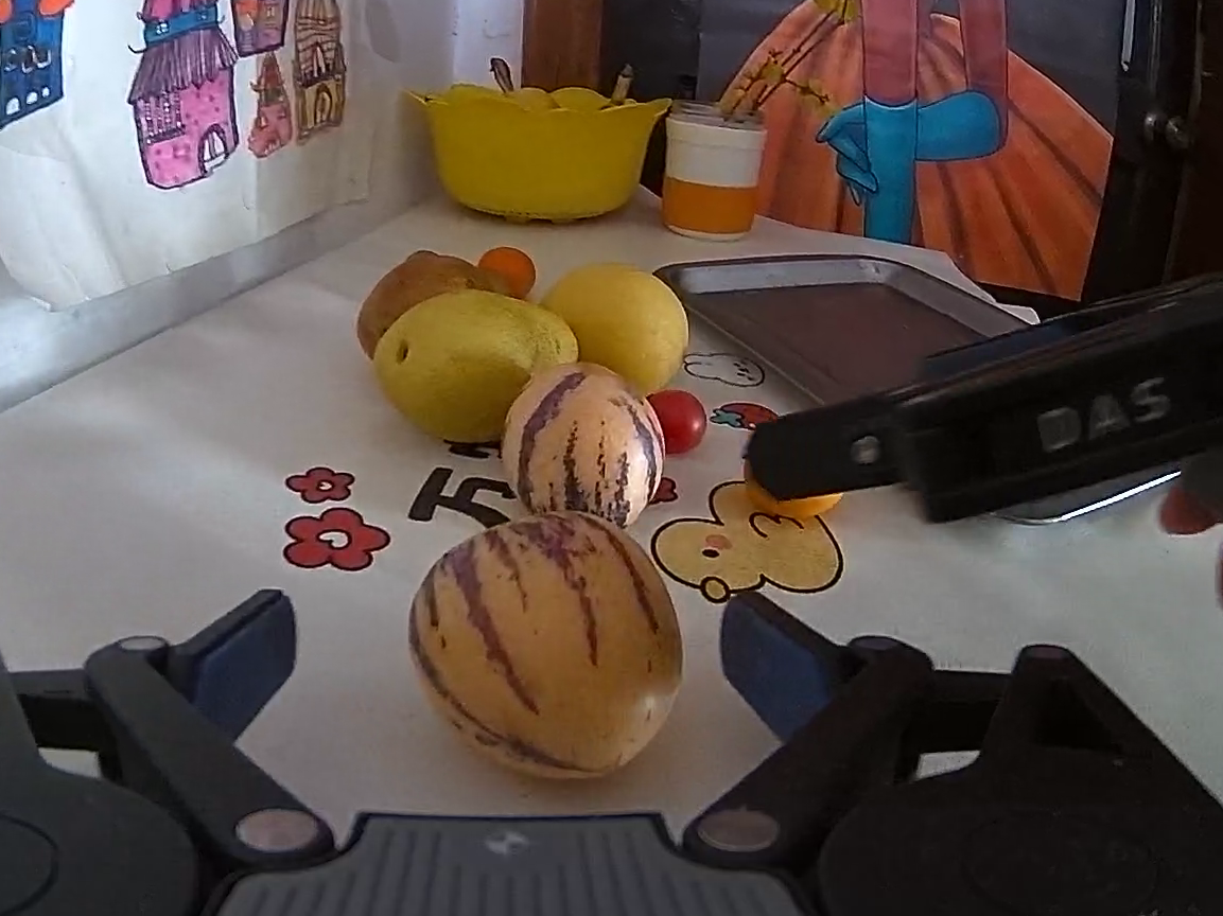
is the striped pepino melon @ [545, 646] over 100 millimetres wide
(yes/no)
no

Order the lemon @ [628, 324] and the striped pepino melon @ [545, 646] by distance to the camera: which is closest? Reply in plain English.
Looks like the striped pepino melon.

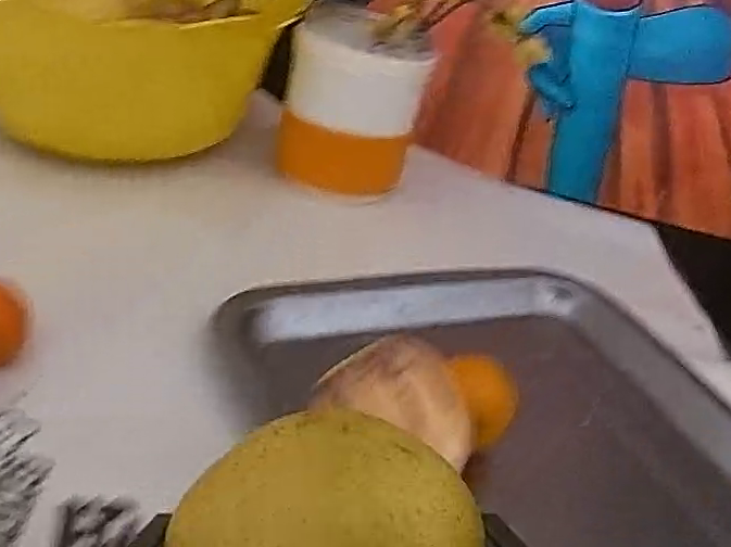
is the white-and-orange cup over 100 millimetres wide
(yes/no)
no

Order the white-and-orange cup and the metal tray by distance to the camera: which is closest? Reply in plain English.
Looks like the metal tray.

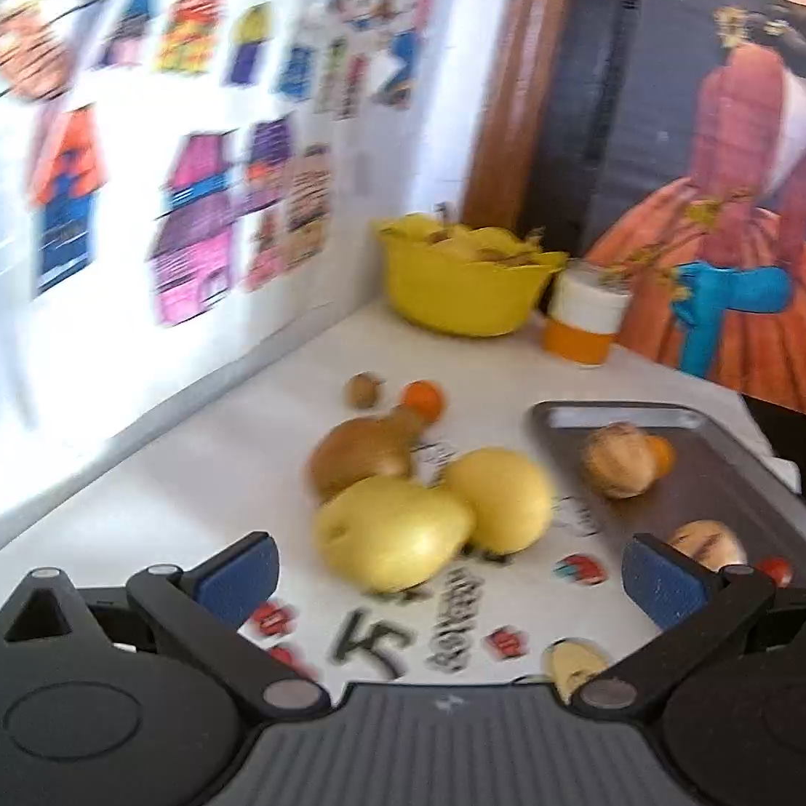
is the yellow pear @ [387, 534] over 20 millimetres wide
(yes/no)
yes

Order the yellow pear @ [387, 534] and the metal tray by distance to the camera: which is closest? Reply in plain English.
Looks like the yellow pear.

